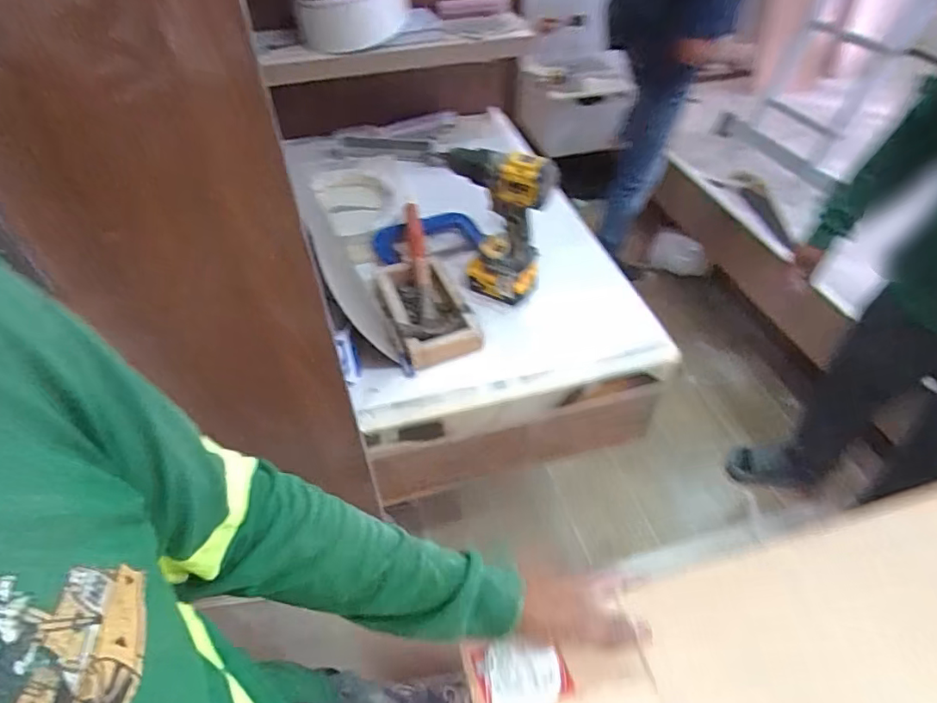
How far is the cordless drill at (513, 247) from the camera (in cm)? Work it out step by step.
Endpoints: (499, 151), (499, 301)
Physical size ~ 24.2 cm
Size in pixels = 301 - 151 = 150 px
Focal length ~ 540 px
Depth = focal length * physical size / size in pixels = 540 * 24.2 / 150 = 87.1 cm
